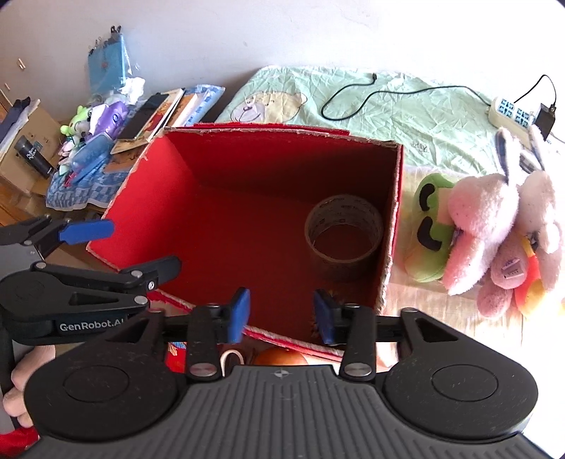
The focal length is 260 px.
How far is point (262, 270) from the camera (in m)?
0.324
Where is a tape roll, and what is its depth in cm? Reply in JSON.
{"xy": [342, 209], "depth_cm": 30.3}
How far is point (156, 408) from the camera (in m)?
0.039
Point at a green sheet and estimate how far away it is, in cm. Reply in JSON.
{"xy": [444, 129], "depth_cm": 38.7}
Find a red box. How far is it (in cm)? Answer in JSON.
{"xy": [224, 198], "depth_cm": 39.4}
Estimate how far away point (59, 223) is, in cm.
15.3
